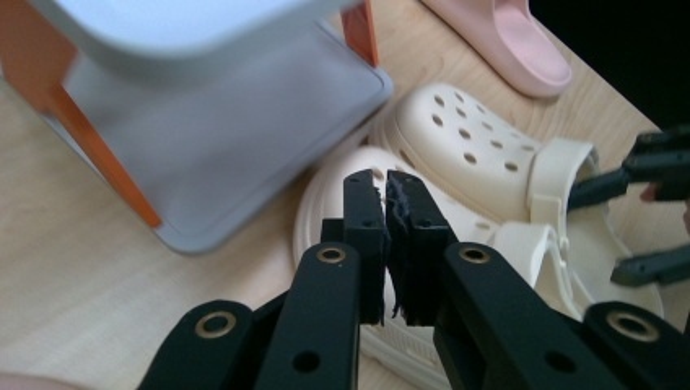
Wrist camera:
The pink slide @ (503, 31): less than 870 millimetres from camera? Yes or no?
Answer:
yes
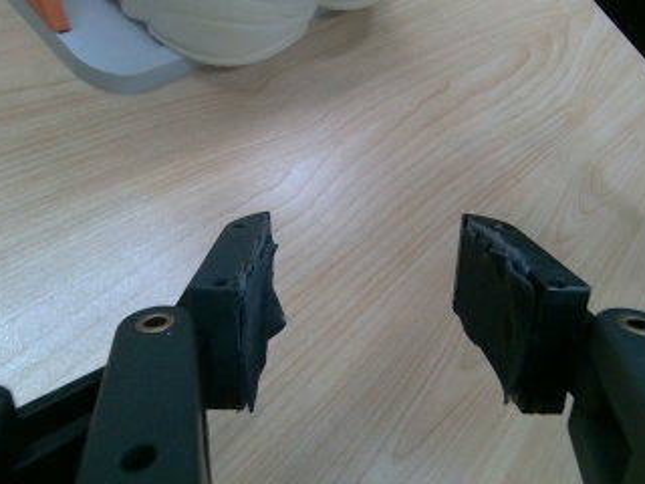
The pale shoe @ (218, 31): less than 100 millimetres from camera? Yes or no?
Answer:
no
